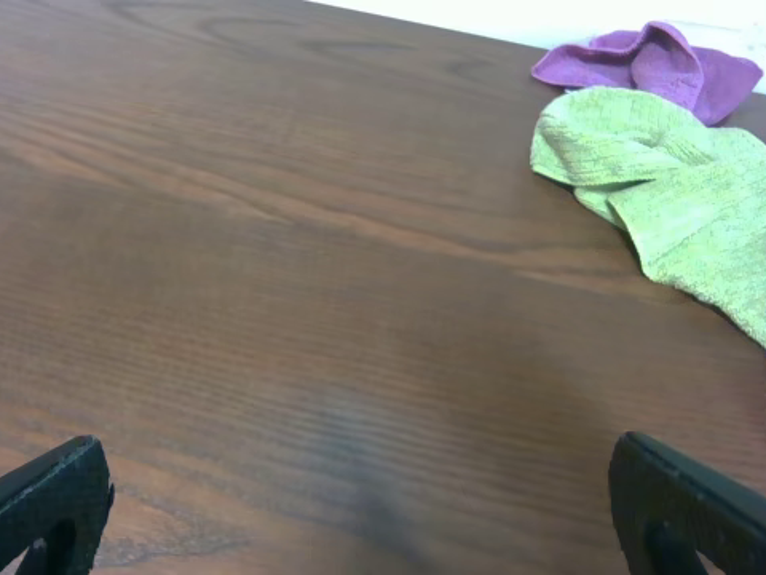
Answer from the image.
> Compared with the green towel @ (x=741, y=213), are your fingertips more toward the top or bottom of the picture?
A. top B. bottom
B. bottom
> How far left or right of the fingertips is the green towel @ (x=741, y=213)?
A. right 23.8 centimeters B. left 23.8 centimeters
A. right 23.8 centimeters
